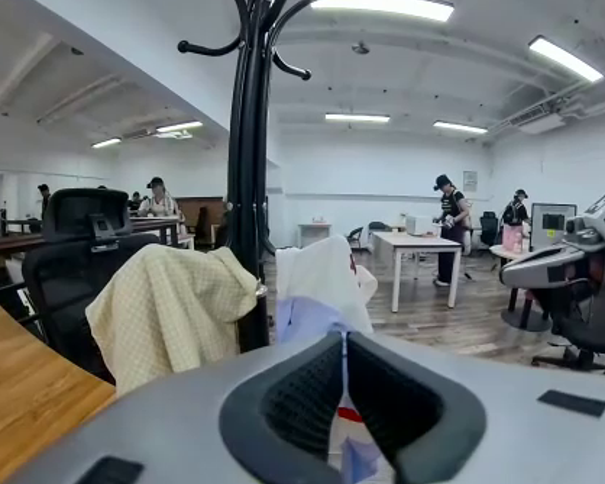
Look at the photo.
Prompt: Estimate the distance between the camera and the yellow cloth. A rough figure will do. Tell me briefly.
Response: I'd say 0.2 m.

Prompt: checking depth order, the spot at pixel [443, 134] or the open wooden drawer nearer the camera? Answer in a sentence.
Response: I can't find the open wooden drawer in this picture.

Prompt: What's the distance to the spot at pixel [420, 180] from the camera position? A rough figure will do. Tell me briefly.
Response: That's 4.7 m.

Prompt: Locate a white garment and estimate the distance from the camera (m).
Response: [316, 289], 0.3 m

